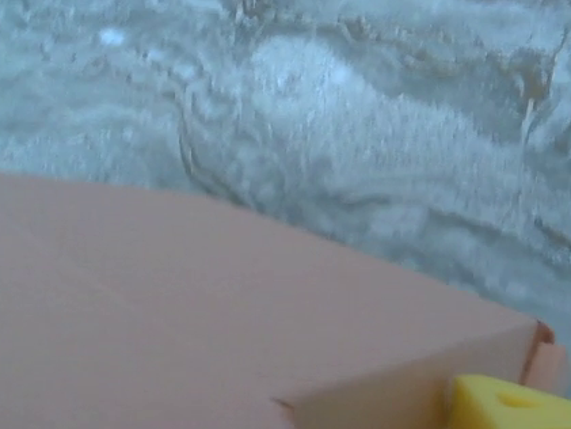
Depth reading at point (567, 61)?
8.7 inches.
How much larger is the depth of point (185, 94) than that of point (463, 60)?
3.0 inches.
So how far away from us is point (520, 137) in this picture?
8.5 inches.
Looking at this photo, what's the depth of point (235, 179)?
10.8 inches.
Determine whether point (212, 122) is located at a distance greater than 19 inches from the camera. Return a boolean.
False
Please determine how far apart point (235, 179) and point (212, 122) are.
1.8 inches.
